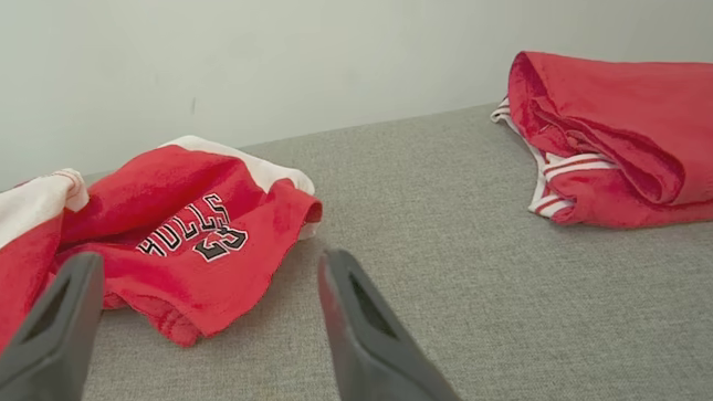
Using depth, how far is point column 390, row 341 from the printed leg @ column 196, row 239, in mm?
It's about 220 millimeters.

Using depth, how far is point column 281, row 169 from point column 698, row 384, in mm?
It's about 224 millimeters.

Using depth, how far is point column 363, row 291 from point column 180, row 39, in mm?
It's about 548 millimeters.

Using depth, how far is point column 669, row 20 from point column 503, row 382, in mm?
It's about 534 millimeters.

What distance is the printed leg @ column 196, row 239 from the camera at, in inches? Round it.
I'd say 11 inches.

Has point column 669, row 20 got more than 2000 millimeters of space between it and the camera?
no

